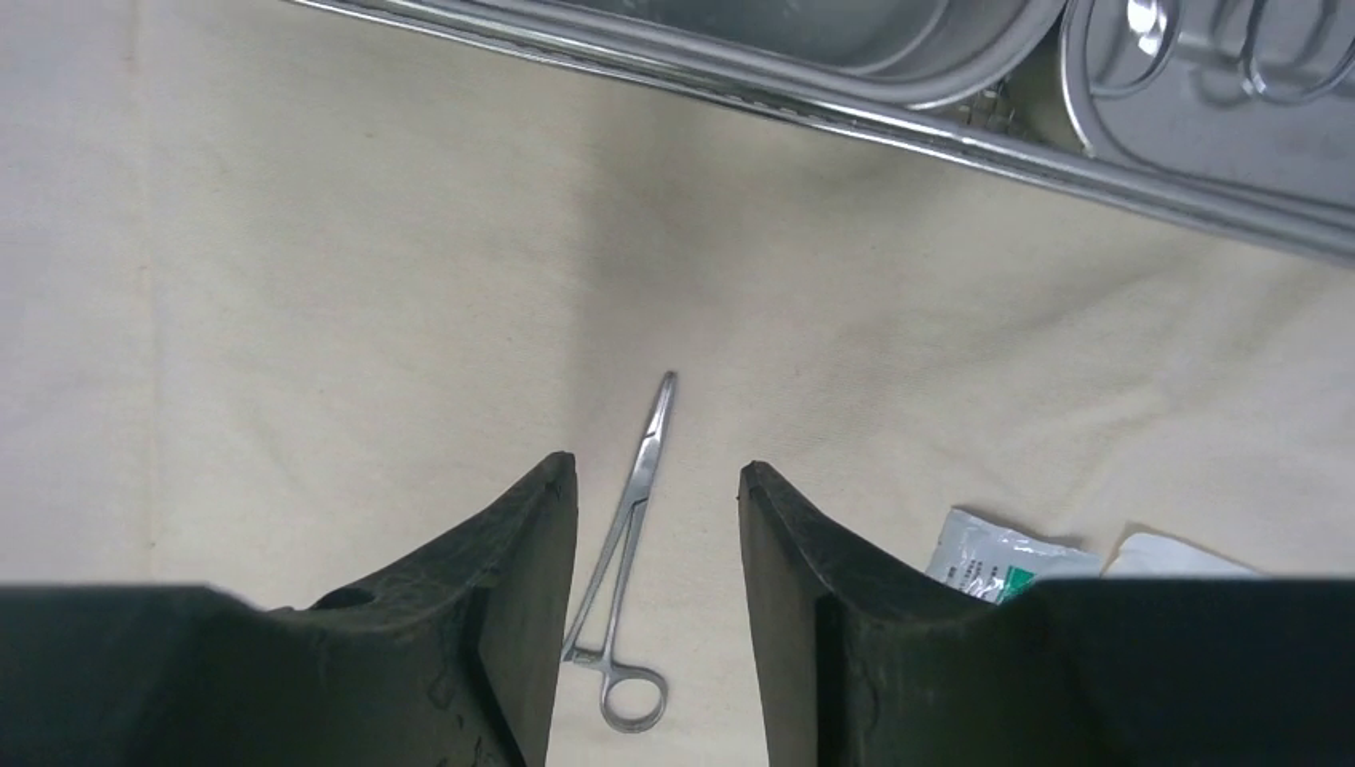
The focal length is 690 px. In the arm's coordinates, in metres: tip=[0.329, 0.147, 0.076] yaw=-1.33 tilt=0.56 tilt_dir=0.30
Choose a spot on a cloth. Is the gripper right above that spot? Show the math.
Cloth: at (379, 243)
Going straight down, the gripper lands at: (665, 390)
Error right in the image: about -0.080 m
Error up in the image: about 0.043 m
Image right, in the arm's axes = (cos(yaw), sin(yaw)) = (cos(-1.33), sin(-1.33)) = (0.238, -0.971)
Image up, in the arm's axes = (-sin(yaw), cos(yaw)) = (0.971, 0.238)
Move = error right * image right + error up * image up = -0.080 * (0.238, -0.971) + 0.043 * (0.971, 0.238) = (0.023, 0.088) m
Target = tip + move = (0.329, 0.147) + (0.023, 0.088) = (0.352, 0.235) m
Length of the move = sqrt(0.023^2 + 0.088^2) = 0.091 m
Lined up (within 0.02 m)? 0.091 >= 0.02, so no
